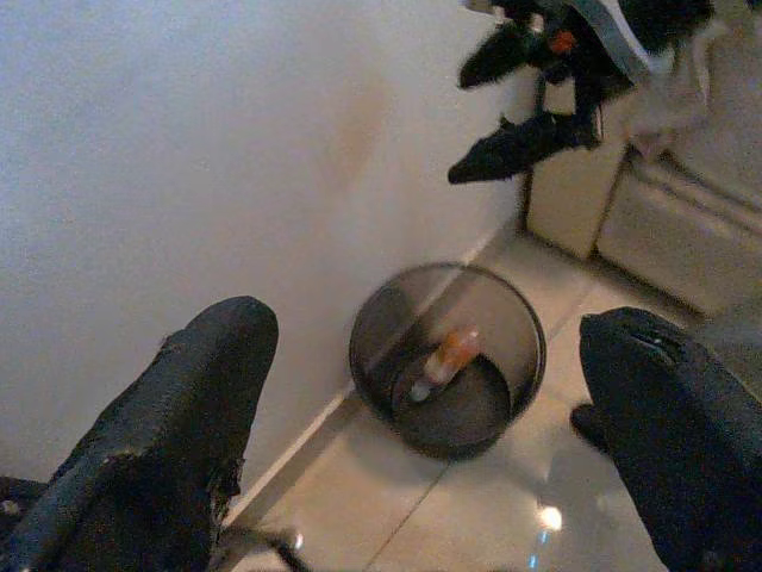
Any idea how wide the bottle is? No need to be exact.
about 52 millimeters

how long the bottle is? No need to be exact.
about 163 millimeters

